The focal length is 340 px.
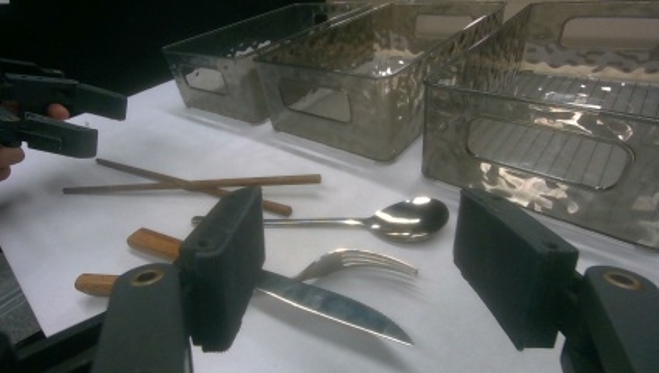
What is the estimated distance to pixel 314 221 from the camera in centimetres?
24.2

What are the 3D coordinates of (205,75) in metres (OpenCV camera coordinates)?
(-0.141, -0.128, 0.386)

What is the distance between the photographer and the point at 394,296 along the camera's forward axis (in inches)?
7.38

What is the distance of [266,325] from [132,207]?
178mm

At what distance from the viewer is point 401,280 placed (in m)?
0.195

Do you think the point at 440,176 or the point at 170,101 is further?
the point at 170,101

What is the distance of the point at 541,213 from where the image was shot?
218 millimetres

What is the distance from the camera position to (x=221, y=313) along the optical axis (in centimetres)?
7.0

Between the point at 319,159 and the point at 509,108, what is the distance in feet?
0.535

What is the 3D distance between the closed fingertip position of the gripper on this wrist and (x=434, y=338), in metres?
0.097

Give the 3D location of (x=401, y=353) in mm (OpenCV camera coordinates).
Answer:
(35, 80, 162)

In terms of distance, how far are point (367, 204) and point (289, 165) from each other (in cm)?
9.1

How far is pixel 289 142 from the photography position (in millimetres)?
344

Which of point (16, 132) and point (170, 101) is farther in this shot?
point (170, 101)

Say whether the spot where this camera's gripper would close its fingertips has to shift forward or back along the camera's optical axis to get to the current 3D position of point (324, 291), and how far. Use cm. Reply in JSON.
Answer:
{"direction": "forward", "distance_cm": 6.5}

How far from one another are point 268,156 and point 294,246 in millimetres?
127

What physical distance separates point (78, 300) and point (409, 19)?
479 millimetres

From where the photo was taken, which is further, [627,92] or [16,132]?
[627,92]

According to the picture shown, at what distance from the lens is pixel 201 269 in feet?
0.221

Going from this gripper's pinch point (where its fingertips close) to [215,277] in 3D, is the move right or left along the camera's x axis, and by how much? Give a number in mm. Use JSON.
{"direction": "left", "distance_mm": 32}

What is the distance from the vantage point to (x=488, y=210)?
0.280 feet

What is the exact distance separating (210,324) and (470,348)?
5.36 inches

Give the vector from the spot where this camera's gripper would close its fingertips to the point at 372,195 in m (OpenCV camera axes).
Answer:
(0.024, 0.000, 0.148)

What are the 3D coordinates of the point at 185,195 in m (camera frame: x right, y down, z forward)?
(-0.124, 0.007, 0.291)

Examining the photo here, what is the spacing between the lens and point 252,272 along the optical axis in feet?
0.294

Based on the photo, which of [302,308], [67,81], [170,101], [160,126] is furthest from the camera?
[170,101]

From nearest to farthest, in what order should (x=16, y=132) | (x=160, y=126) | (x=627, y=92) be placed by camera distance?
(x=16, y=132) → (x=627, y=92) → (x=160, y=126)
